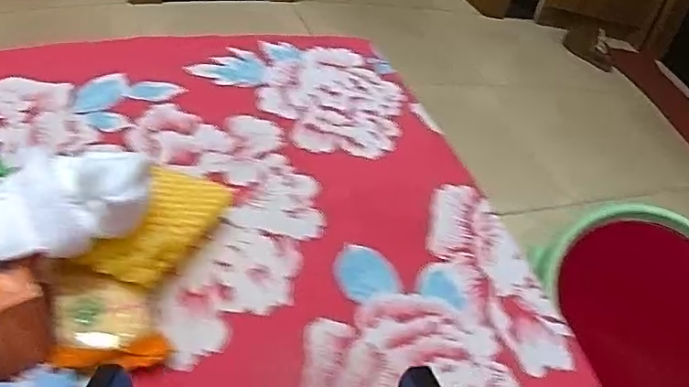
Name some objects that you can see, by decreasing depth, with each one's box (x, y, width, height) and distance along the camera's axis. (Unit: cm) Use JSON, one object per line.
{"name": "yellow cloth", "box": [72, 166, 162, 122], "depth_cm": 25.4}
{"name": "orange snack packet", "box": [48, 264, 122, 107], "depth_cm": 21.8}

